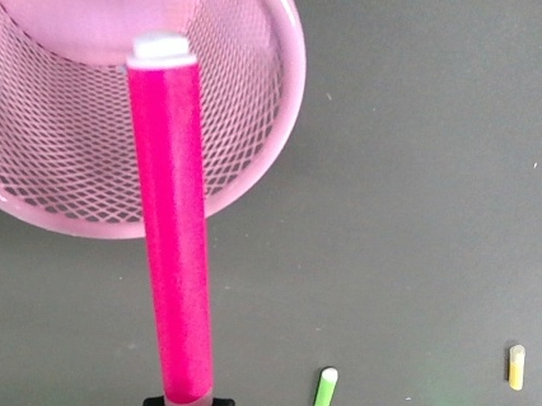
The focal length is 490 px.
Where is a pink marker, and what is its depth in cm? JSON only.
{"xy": [162, 65], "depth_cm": 9.1}
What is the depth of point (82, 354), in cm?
37.2
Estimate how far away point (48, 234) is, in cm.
27.2
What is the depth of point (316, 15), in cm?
21.0
